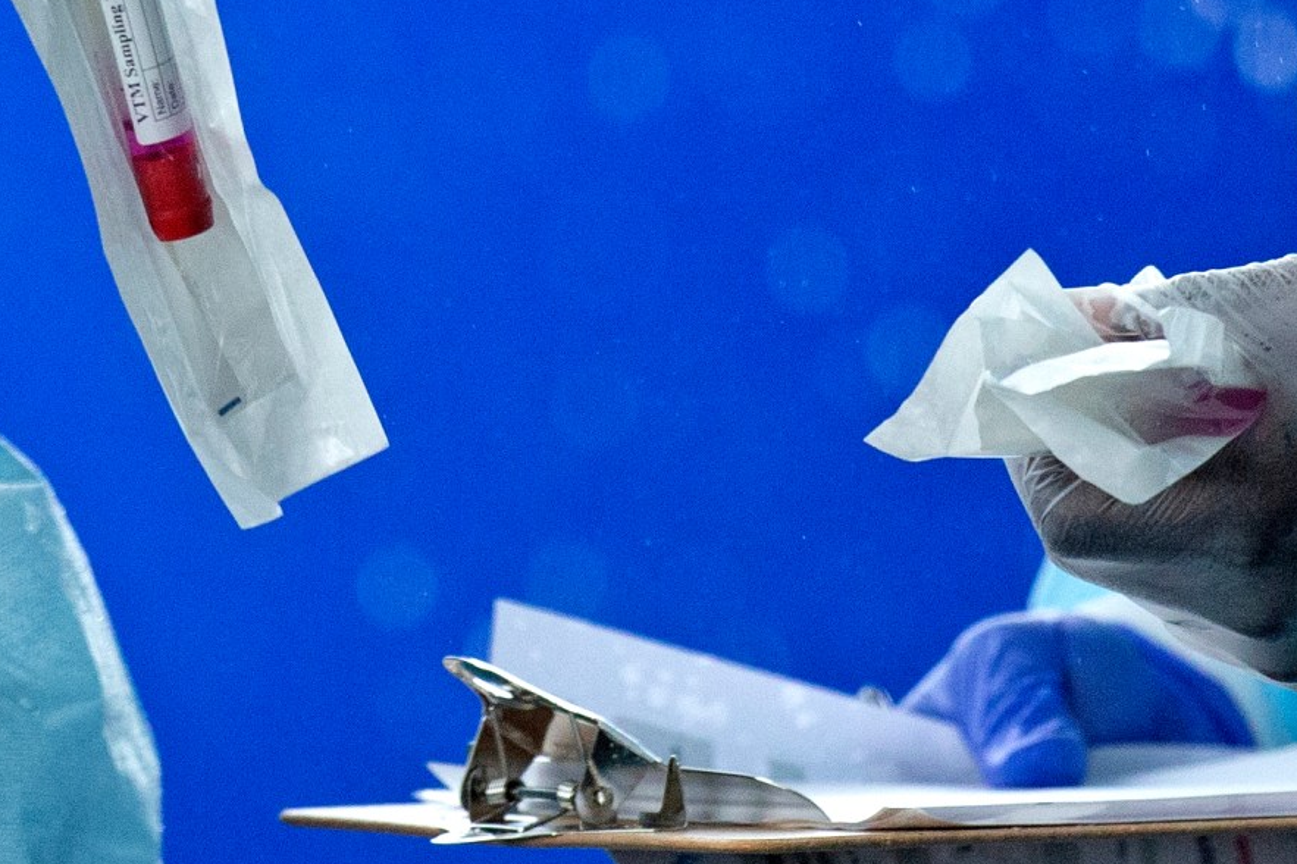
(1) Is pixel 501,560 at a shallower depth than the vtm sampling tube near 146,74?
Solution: no
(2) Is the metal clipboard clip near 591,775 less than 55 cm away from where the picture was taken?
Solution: no
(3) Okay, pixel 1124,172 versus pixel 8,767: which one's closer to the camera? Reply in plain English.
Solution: Closer: pixel 8,767
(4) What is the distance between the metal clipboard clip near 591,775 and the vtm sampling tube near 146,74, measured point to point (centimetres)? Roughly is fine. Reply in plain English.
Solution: Close to 19 cm.
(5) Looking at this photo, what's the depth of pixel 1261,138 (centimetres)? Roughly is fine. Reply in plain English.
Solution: Pixel 1261,138 sits about 118 cm away.
